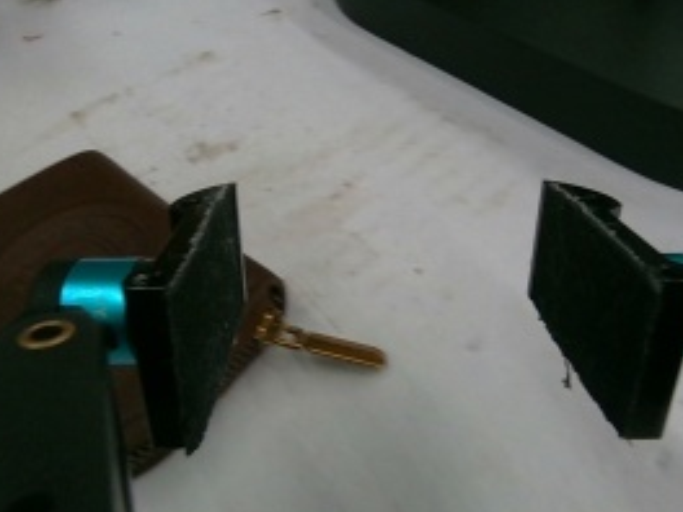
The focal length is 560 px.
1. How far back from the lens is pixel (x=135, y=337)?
8.0 centimetres or so.
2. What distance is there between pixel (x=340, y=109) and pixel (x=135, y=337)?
I get 18.3 centimetres.
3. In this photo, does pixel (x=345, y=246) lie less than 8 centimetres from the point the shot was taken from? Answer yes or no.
No
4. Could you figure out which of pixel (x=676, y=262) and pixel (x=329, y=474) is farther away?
Pixel (x=329, y=474) is further.
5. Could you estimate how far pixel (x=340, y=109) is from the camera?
24.5 centimetres from the camera.
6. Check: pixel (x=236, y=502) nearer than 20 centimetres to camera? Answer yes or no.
Yes
